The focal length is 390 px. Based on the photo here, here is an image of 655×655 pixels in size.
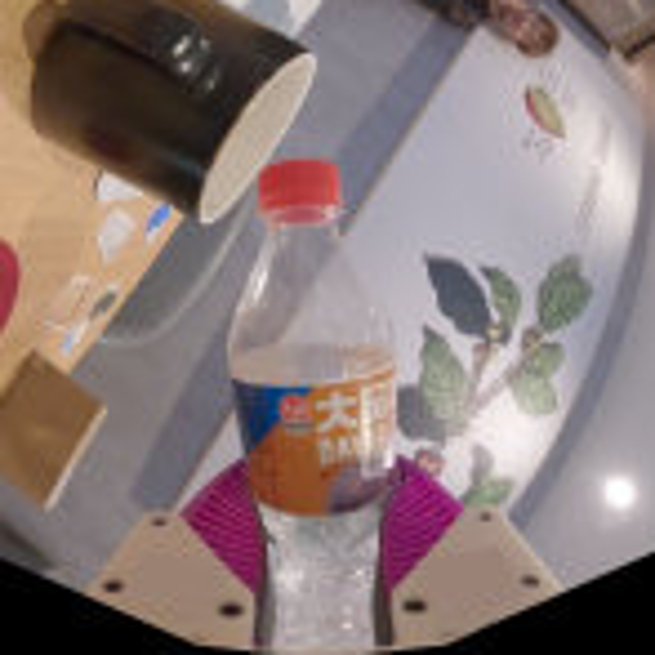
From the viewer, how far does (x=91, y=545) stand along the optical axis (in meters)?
1.17

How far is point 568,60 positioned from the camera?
136.3 centimetres

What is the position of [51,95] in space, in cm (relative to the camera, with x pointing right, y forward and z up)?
(-11.7, 10.9, 9.6)

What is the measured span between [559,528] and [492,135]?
5.697 feet

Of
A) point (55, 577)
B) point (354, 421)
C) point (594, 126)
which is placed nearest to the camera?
point (354, 421)

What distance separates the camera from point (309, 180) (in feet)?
0.37

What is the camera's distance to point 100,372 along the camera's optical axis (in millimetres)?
1145

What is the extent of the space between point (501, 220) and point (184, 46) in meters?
1.41

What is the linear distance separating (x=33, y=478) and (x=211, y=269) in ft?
2.79

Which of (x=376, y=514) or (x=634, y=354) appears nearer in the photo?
(x=376, y=514)

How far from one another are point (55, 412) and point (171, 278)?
30.70 inches

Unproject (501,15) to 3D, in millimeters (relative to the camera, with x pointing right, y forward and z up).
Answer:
(805, 1189, 1396)

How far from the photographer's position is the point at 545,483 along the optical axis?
140.7cm

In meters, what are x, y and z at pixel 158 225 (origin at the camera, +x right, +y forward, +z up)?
(-0.205, 0.430, 0.122)

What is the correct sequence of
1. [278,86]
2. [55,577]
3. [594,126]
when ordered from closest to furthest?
1. [278,86]
2. [55,577]
3. [594,126]

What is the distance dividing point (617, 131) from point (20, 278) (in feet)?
7.81

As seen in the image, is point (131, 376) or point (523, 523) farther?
point (523, 523)

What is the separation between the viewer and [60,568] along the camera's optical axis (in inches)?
45.10

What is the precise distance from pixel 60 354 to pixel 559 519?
75.21 inches

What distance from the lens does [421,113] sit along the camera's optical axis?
4.045 ft

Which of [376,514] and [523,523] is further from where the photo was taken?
[523,523]

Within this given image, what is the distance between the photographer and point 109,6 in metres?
0.08

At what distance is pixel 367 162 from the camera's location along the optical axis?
1.24m
